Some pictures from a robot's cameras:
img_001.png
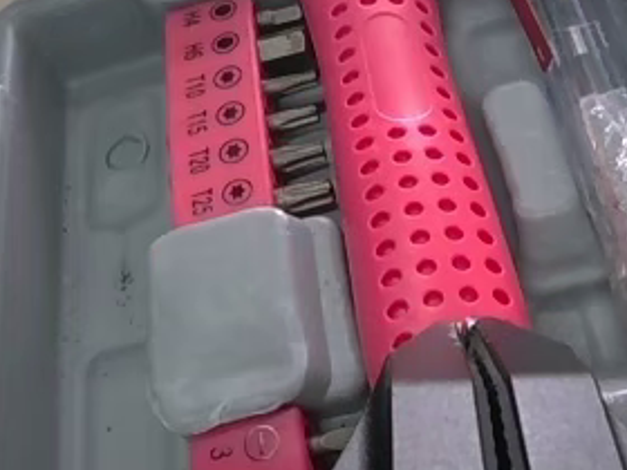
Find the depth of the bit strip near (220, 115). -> 5.5in
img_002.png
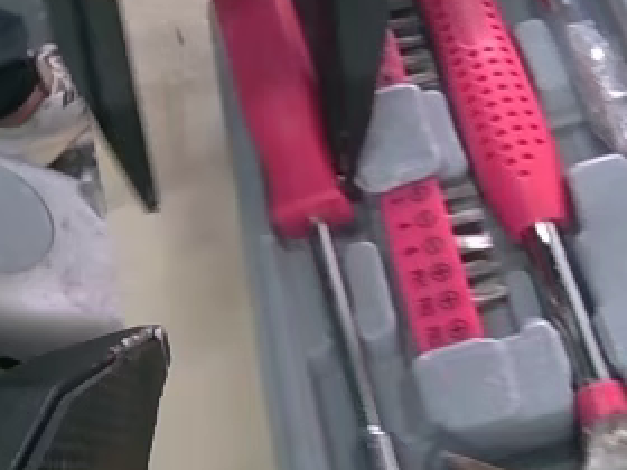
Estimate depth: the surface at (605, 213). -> 8.2in
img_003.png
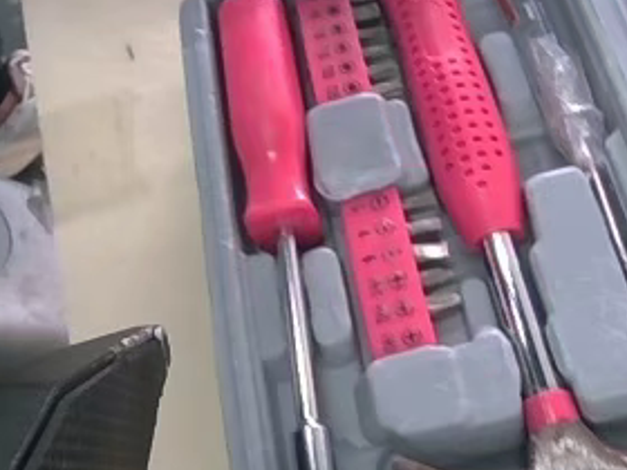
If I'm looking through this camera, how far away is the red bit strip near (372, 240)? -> 8.6in
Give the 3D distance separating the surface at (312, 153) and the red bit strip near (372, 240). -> 1.2in
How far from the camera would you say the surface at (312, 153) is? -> 9.2in
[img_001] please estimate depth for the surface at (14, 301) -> 5.3in
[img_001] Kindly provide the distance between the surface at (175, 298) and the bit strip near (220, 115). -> 1.3in
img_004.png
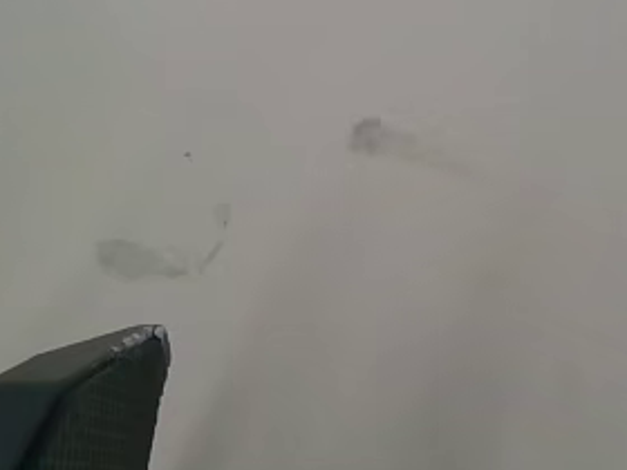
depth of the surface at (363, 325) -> 5.8in
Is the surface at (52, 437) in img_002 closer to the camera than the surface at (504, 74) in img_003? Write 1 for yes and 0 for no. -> 1
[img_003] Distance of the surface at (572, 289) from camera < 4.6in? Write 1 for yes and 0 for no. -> 0
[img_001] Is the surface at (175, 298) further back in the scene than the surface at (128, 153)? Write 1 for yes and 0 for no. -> 0
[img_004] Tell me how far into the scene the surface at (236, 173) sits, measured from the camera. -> 6.6in
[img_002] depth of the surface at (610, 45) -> 9.1in
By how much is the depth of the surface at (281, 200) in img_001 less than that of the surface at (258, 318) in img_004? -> 0.8in
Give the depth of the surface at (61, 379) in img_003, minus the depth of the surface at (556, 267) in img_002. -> -5.0in
